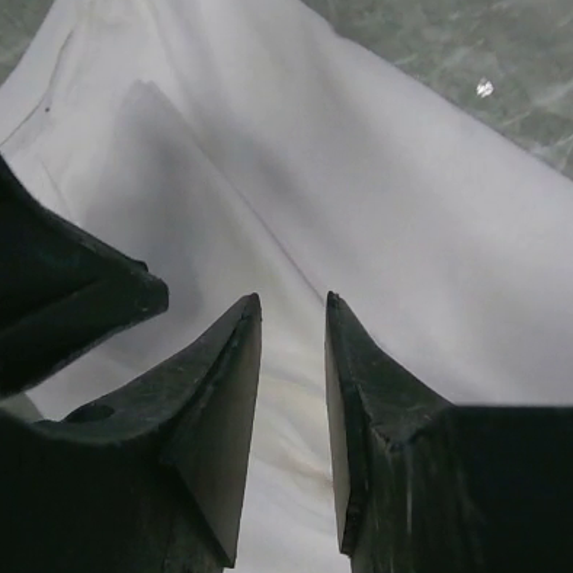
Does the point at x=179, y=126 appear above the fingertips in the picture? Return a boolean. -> True.
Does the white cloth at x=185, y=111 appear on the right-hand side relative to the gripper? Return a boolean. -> false
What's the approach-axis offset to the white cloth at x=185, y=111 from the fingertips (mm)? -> Looking down the gripper's axis, the fingertips are behind the white cloth at x=185, y=111 by 155 millimeters.
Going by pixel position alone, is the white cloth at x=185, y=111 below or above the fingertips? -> The white cloth at x=185, y=111 appears above the fingertips in the photo.
